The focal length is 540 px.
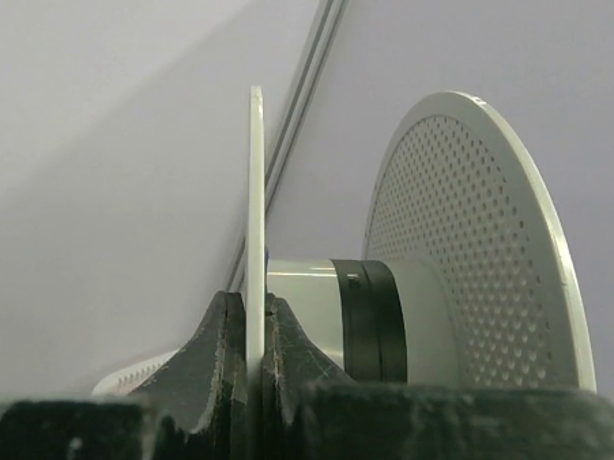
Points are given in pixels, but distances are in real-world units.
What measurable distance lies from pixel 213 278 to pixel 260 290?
3.003 ft

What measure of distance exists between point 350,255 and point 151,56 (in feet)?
1.506

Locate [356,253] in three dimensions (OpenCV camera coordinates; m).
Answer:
(0.082, 0.041, 0.920)

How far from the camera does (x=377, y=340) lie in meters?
0.162

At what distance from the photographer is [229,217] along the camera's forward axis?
95.5 cm

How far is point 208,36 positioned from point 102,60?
0.165m

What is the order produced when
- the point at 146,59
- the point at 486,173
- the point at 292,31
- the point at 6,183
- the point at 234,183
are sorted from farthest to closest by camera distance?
the point at 234,183
the point at 292,31
the point at 146,59
the point at 6,183
the point at 486,173

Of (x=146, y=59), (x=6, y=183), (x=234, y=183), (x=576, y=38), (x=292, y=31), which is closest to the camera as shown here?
(x=6, y=183)

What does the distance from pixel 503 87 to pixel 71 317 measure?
0.701 metres

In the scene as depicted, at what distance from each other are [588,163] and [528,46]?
17.7 centimetres

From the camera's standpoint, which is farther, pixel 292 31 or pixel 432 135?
pixel 292 31

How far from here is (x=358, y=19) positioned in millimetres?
878

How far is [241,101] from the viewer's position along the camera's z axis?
835mm

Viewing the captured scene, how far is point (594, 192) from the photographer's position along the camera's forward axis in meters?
0.726

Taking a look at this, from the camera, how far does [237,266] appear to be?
103.5 centimetres

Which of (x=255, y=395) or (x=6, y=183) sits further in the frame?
(x=6, y=183)

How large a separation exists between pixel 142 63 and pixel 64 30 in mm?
113

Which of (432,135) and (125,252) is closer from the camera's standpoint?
(432,135)

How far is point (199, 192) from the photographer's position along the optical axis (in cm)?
85.9

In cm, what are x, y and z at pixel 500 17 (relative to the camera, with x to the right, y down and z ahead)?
(26.7, -29.6, 76.7)

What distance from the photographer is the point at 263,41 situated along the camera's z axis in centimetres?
81.2

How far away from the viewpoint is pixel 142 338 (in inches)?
36.06

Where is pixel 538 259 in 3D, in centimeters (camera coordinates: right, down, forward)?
(5.0, 0.6, 11.9)
